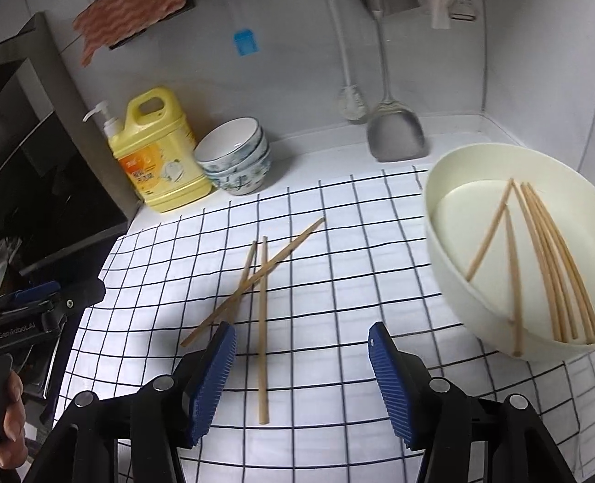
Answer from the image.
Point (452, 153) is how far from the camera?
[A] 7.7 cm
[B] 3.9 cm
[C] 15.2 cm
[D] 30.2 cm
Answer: D
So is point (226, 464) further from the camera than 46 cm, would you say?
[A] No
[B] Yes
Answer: A
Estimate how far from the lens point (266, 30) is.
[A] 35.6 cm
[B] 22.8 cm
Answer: A
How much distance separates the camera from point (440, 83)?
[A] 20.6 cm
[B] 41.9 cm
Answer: B
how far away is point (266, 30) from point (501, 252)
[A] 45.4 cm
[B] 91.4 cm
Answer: A
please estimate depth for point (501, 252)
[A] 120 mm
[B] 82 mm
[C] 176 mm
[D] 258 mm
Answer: D
